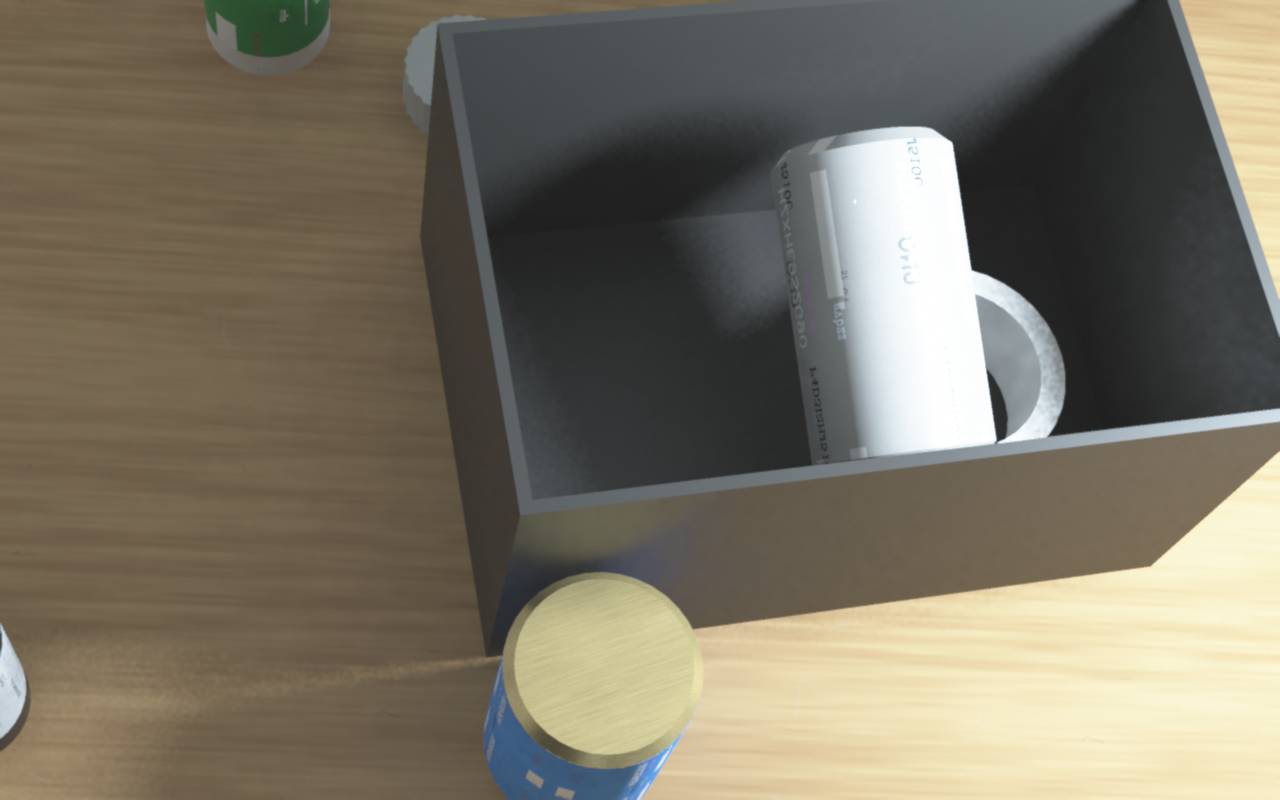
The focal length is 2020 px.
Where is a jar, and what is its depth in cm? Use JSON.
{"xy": [881, 295], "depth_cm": 78.1}
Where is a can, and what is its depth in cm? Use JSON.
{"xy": [591, 691], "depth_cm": 72.8}
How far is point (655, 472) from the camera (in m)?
0.883
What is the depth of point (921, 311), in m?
0.781
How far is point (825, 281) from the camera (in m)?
0.790
